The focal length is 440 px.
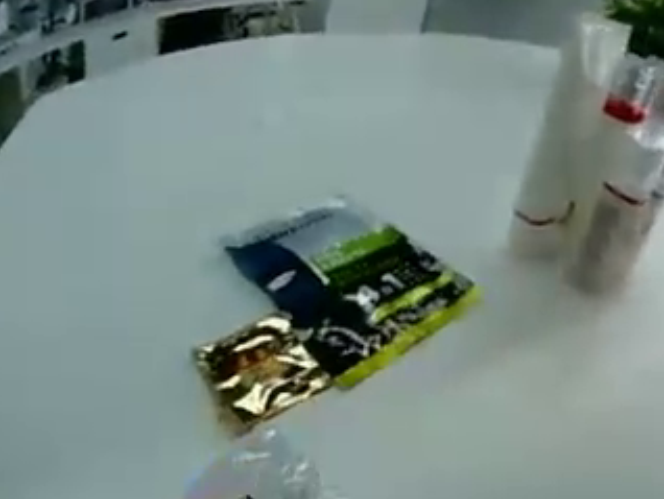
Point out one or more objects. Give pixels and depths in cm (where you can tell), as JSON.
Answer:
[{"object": "tall white tube", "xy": [556, 145], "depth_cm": 25.7}, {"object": "white table", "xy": [122, 165]}, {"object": "clear pump bottle", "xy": [627, 207]}]

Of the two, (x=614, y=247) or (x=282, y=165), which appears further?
(x=282, y=165)

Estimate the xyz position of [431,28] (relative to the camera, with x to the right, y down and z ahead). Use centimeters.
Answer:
(64.6, -183.4, 327.3)

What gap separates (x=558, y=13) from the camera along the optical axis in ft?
7.460

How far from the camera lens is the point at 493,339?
0.808 feet

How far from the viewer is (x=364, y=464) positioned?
0.189m

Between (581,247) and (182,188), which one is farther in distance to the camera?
(182,188)

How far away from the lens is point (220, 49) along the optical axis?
0.929 m

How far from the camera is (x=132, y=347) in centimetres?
25.3

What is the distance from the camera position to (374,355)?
0.787 feet

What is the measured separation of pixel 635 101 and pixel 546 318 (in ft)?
0.569

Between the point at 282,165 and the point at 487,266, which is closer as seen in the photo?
the point at 487,266

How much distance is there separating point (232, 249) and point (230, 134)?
0.753ft

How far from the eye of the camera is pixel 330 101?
589mm

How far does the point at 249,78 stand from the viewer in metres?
0.700

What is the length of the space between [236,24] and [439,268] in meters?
3.214

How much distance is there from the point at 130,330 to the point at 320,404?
0.456ft

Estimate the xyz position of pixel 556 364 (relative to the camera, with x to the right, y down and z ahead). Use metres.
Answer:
(0.130, 0.067, 0.228)
